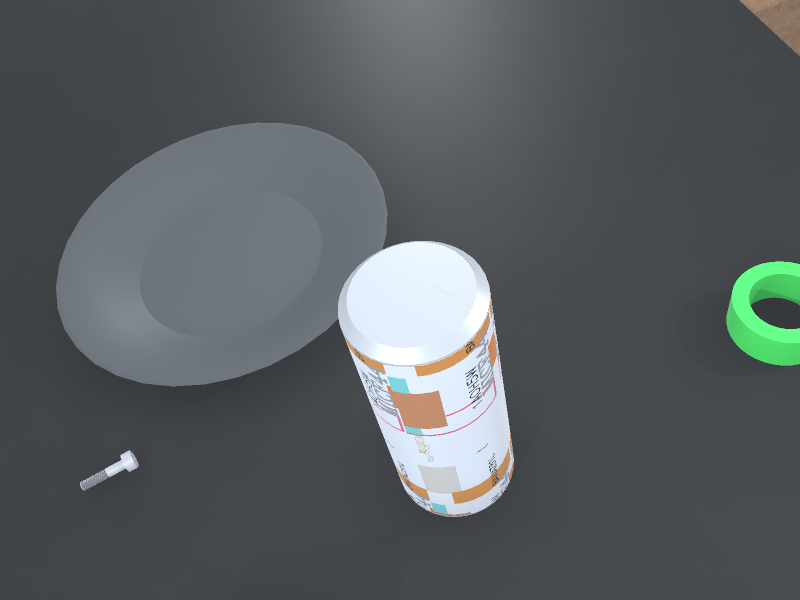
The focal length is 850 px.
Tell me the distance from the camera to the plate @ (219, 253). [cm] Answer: ~49.5 cm
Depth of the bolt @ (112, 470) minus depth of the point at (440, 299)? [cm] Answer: ~13.2 cm
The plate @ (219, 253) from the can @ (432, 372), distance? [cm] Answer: ~25.0 cm
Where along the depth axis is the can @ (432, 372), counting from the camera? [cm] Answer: ~27.9 cm
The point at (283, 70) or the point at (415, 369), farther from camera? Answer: the point at (283, 70)
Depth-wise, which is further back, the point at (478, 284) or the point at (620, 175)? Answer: the point at (620, 175)
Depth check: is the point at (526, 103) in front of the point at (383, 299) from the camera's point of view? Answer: no
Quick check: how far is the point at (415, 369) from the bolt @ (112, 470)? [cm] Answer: ~21.1 cm
